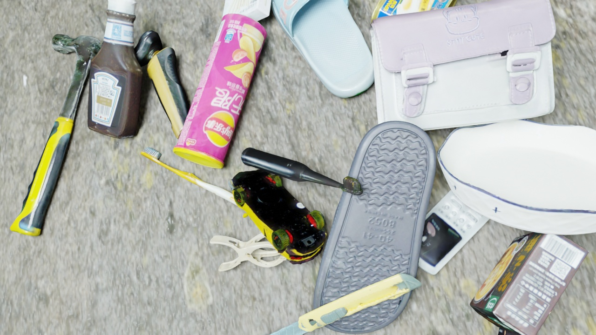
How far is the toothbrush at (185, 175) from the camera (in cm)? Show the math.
Opposite edges: (143, 150), (235, 202)
True size parallel to the image plane ≈ 15.1 cm
Apparent size = √((235 − 143)² + (202 − 150)²) = 106 px
Focal length ≈ 430 px
Depth = focal length × true size ÷ apparent size = 430 × 15.1 ÷ 106 = 61.3 cm
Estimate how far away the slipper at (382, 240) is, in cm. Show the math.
Opposite edges: (405, 122), (351, 333)
True size parallel to the image plane ≈ 26.2 cm
Apparent size = √((405 − 351)² + (333 − 122)²) = 218 px
Depth = focal length × true size ÷ apparent size = 430 × 26.2 ÷ 218 = 51.7 cm
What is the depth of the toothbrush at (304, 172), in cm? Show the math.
Opposite edges: (241, 154), (362, 190)
True size parallel to the image plane ≈ 15.5 cm
Apparent size = √((362 − 241)² + (190 − 154)²) = 126 px
Depth = focal length × true size ÷ apparent size = 430 × 15.5 ÷ 126 = 52.9 cm
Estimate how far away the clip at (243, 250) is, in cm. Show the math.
Opposite edges: (220, 265), (286, 259)
True size parallel to the image plane ≈ 8.7 cm
Apparent size = √((286 − 220)² + (265 − 259)²) = 66 px
Depth = focal length × true size ÷ apparent size = 430 × 8.7 ÷ 66 = 56.7 cm
